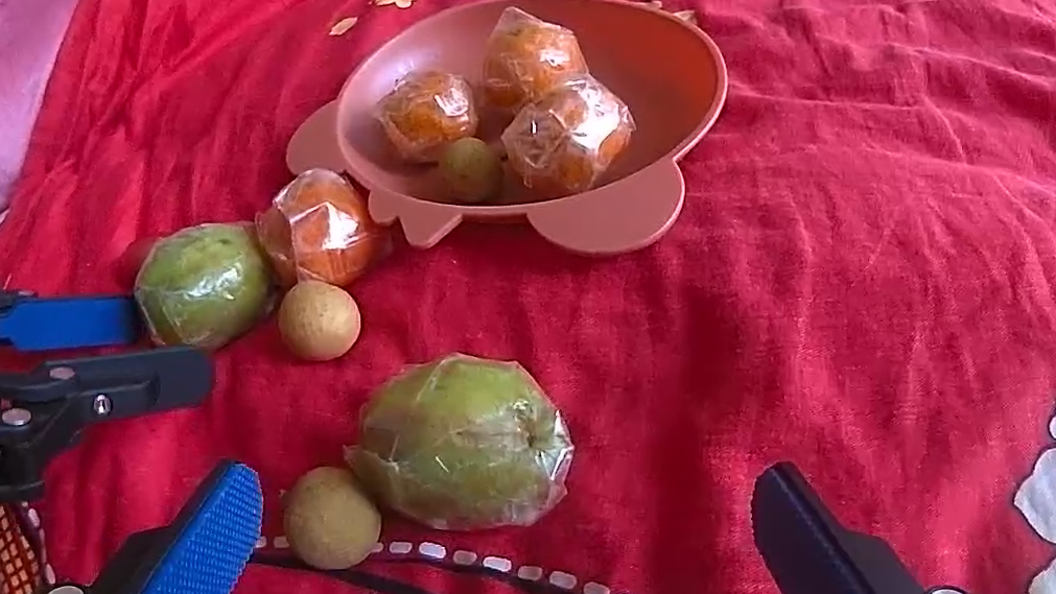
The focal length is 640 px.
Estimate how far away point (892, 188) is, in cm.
17.1
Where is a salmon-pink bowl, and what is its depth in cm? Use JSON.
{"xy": [643, 52], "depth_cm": 24.0}
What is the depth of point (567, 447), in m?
0.148
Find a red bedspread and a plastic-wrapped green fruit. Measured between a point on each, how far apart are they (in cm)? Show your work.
Red bedspread: at (1009, 260), depth ≈ 14.0 cm
Plastic-wrapped green fruit: at (463, 444), depth ≈ 13.5 cm
Difference across the image ≈ 15.7 cm
Depth difference = 14.0 - 13.5 = 0.5 cm
Distance = √(difference across the image² + depth difference²) = √(15.7² + 0.5²) = 15.7 cm
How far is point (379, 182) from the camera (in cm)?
22.6
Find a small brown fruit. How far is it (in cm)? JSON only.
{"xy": [330, 514], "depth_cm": 14.6}
